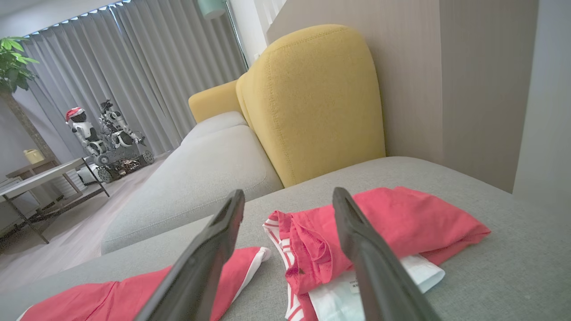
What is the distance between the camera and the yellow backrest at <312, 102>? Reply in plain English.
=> Estimated at 0.526m.
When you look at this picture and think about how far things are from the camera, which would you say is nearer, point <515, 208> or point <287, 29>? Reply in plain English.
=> point <515, 208>
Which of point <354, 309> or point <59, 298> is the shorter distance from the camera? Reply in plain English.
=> Point <354, 309>, it seems.
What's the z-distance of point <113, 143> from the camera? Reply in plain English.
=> 3.022m or so.
